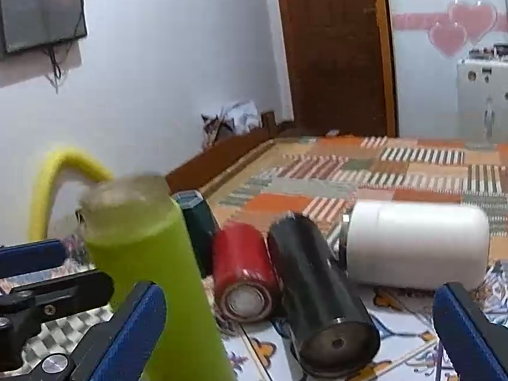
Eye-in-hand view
A hand sweeping in sideways from the left side of the frame would come level with which one first, the white cup at (x=417, y=243) or the black cup at (x=327, y=309)?
Answer:
The black cup.
Is the white cup at (x=417, y=243) the wrong answer to 'which is more to the left in this image, the white cup at (x=417, y=243) or the red cup at (x=242, y=273)?'
Answer:
Yes.
